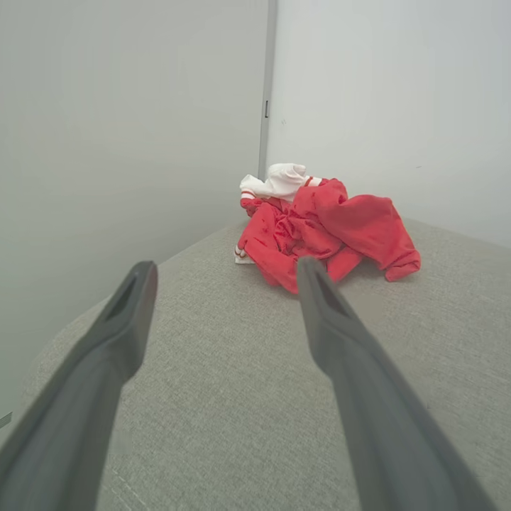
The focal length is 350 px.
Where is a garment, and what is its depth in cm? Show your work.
Position in the image: (323, 226)
Endpoints: (248, 223), (412, 240)
Span in pixels = sqrt((412 - 248)**2 + (240 - 223)**2) = 165 px
Physical span ~ 17.0 cm
Distance = focal length * physical span / span in pixels = 350 * 17.0 / 165 = 36.1 cm
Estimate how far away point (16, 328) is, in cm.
48.7
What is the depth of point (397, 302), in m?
0.318
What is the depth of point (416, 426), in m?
0.056
